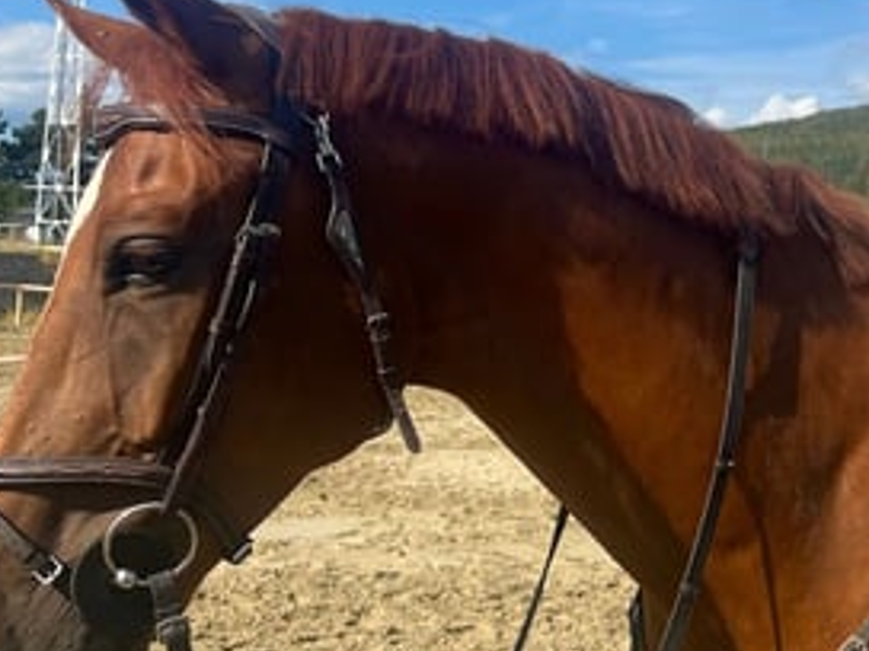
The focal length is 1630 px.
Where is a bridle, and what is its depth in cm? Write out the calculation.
Pixel: (177, 461)
Edges: (75, 607), (330, 122)
Span in pixels = sqrt((330 - 75)**2 + (607 - 122)**2) = 548 px
Physical span ~ 44.6 cm
Distance from the camera = focal length * physical span / span in pixels = 1630 * 44.6 / 548 = 132.7 cm
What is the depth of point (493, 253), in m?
1.433
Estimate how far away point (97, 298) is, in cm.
132.1
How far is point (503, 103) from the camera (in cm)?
144.0
